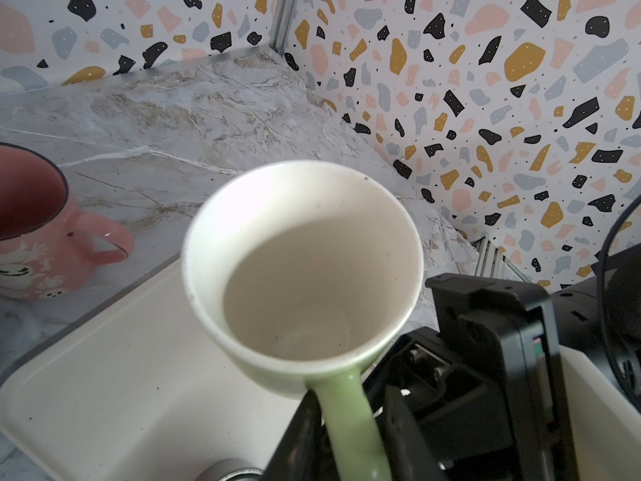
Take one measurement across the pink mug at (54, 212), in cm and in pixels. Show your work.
Real size ≈ 12.7 cm
Edges: (54, 164), (54, 297)
Size in pixels = 297 - 164 = 133 px
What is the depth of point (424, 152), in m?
0.70
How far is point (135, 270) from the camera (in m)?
0.33
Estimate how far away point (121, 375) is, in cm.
27.7
